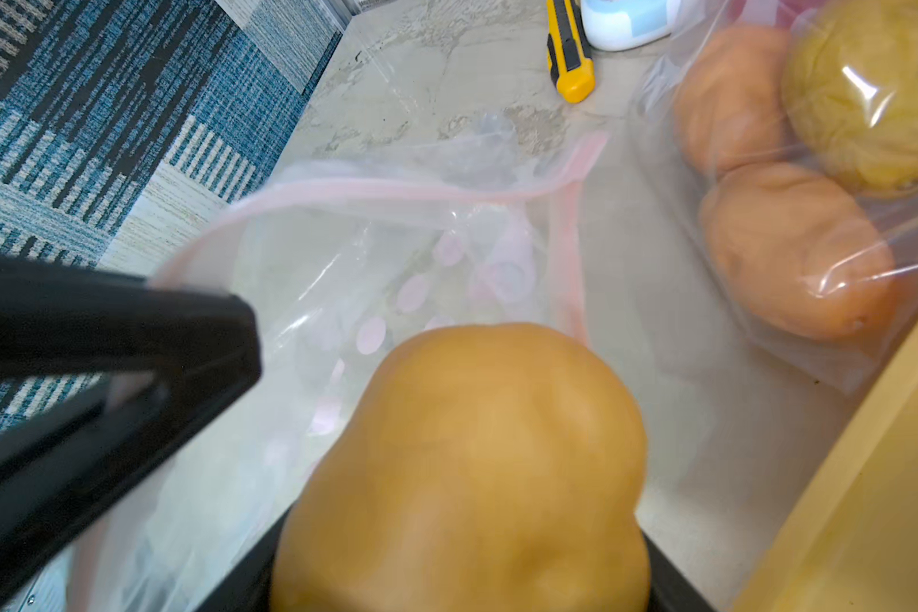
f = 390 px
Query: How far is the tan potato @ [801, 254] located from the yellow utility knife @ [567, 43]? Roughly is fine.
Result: I get 27 cm.
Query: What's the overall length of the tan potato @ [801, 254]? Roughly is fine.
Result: Somewhere around 9 cm.
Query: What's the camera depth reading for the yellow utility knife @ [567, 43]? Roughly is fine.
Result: It's about 34 cm away.
